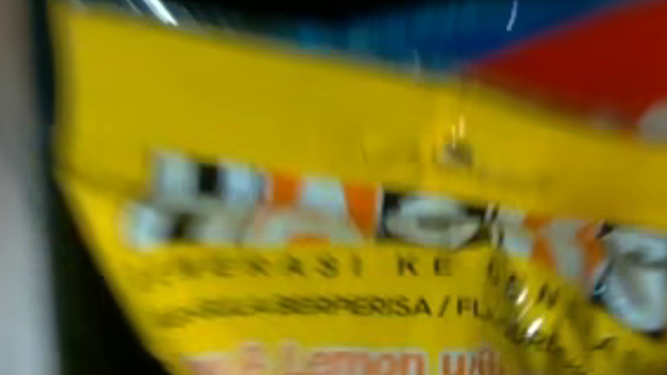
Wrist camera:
<question>Find the depth of point (123, 161).</question>
<answer>5.0 inches</answer>
<question>ok so point (45, 48) and point (430, 350), which one is further away from the camera in this shot</question>
<answer>Point (45, 48)</answer>
<question>Work out how far point (533, 130) is from point (432, 371).</question>
<answer>1.5 inches</answer>
<question>Could you estimate how far point (81, 130) is from the camera?</question>
<answer>5.0 inches</answer>
<question>depth from camera for point (432, 371)</question>
<answer>4.2 inches</answer>
<question>So how far is point (123, 161) from point (81, 130)?</question>
<answer>0.3 inches</answer>
